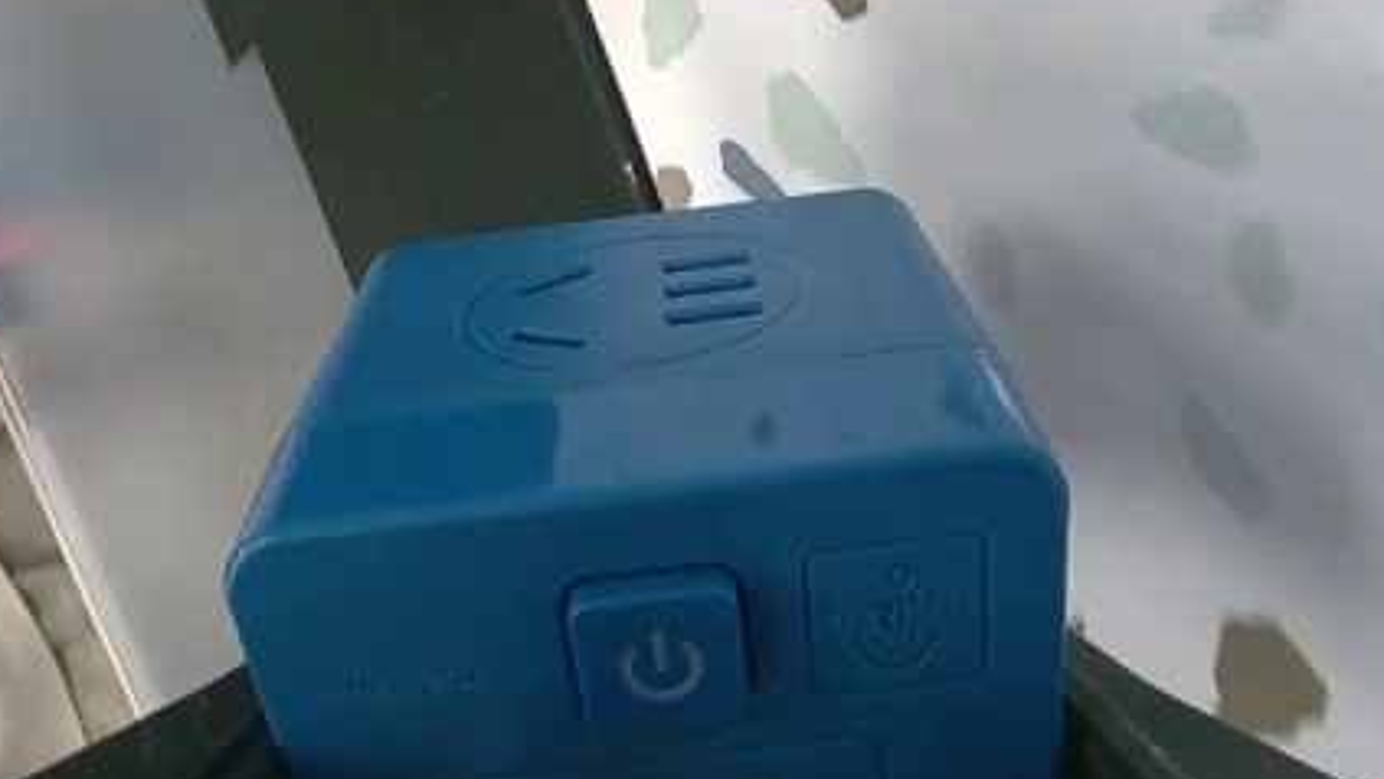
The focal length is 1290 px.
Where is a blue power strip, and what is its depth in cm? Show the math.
Position in the image: (659, 538)
Edge pixels: (256, 683), (1063, 594)
Size in pixels = √((1063 - 256)² + (683 - 594)²) = 812 px
Real size ≈ 5.8 cm
Depth = focal length · real size / size in pixels = 1290 · 5.8 / 812 = 9.2 cm
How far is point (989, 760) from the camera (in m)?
0.10
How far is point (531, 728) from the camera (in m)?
0.10
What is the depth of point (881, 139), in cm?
17.6
